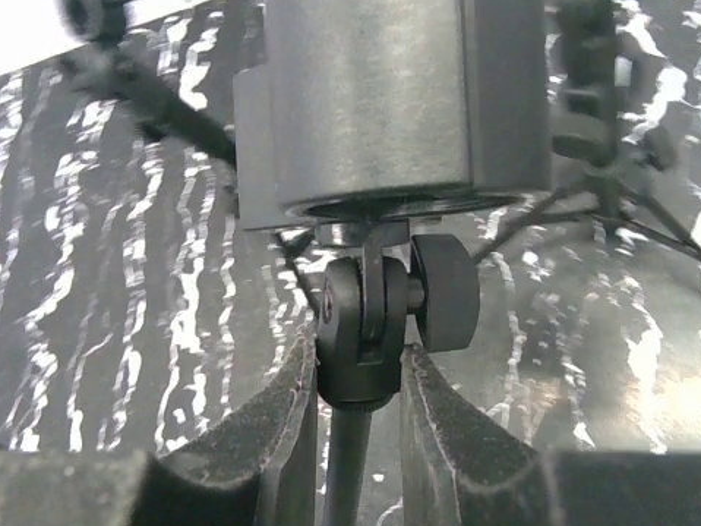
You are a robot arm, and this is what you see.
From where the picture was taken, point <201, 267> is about 46 centimetres away.
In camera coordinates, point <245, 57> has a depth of 50 centimetres.
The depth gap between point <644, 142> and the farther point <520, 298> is 8 centimetres.
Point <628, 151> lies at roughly 25 centimetres from the camera.
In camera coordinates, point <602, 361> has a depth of 31 centimetres.
